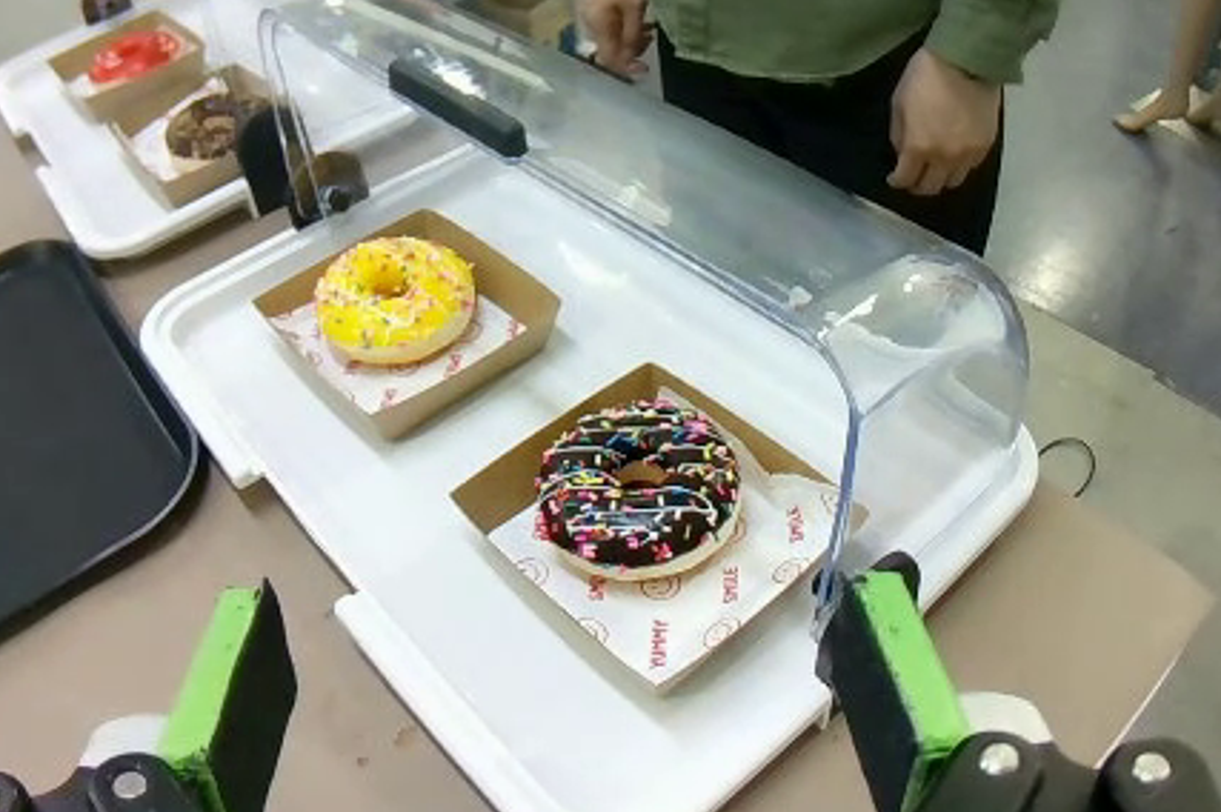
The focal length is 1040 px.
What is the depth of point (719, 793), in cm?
35.1
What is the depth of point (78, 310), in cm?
65.2
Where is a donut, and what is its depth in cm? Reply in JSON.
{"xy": [636, 484], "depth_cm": 45.6}
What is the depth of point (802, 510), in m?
0.463
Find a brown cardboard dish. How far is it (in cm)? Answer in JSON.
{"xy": [501, 284], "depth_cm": 60.3}
